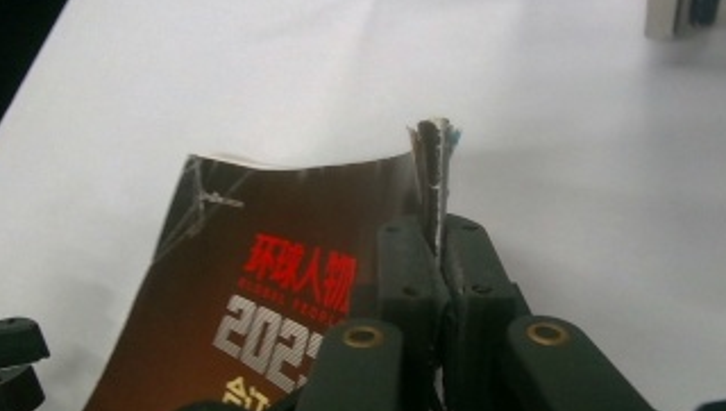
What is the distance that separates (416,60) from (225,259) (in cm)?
12.4

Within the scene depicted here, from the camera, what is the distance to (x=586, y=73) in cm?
16.9

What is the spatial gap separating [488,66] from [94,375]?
0.239m

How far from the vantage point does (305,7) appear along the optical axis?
0.281 m

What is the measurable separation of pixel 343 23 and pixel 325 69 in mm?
28

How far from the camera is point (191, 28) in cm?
34.7

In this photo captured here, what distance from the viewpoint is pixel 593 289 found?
0.139 meters

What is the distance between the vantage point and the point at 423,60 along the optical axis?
0.214 m

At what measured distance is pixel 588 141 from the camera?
0.158m

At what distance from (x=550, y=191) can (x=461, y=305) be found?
9.6 centimetres

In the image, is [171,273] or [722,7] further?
[171,273]

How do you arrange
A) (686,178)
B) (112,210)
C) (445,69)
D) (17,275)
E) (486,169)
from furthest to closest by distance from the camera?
1. (17,275)
2. (112,210)
3. (445,69)
4. (486,169)
5. (686,178)

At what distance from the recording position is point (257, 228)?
22.6cm

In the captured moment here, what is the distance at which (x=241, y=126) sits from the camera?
0.876ft

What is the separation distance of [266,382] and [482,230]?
0.122 meters

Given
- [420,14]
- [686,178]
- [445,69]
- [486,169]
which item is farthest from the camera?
[420,14]

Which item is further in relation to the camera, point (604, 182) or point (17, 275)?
point (17, 275)

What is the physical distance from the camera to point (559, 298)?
0.144 metres

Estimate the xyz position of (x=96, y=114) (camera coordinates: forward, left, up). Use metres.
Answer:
(0.375, 0.197, 0.067)

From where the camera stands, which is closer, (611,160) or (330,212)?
(611,160)

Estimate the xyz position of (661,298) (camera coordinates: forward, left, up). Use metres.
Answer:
(0.129, -0.081, -0.025)

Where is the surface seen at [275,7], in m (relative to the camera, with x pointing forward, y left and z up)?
(0.298, 0.051, 0.117)

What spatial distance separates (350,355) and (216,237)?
0.612 ft
